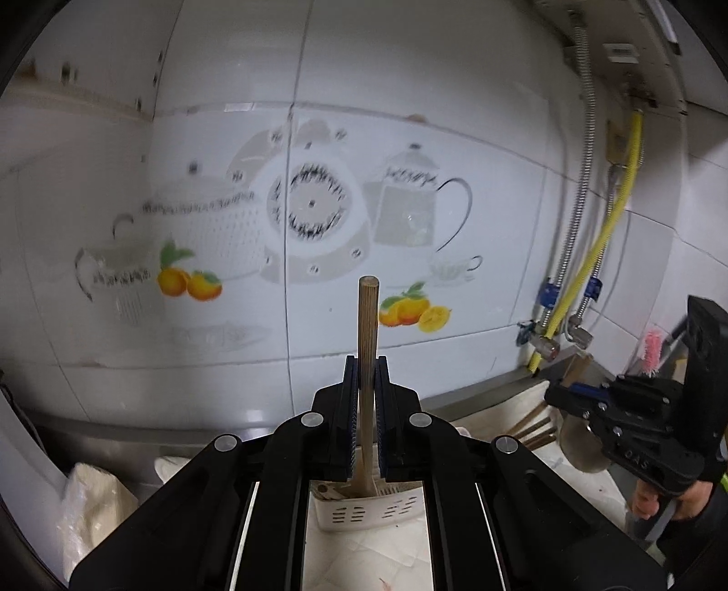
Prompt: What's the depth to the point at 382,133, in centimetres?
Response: About 22.4 centimetres

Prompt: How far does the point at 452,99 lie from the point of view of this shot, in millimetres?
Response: About 227 millimetres

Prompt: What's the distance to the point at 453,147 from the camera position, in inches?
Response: About 9.9 inches

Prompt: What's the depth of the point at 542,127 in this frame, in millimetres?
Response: About 275 millimetres

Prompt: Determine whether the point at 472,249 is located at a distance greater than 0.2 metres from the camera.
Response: Yes

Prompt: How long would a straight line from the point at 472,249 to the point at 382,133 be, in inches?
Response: About 6.7 inches

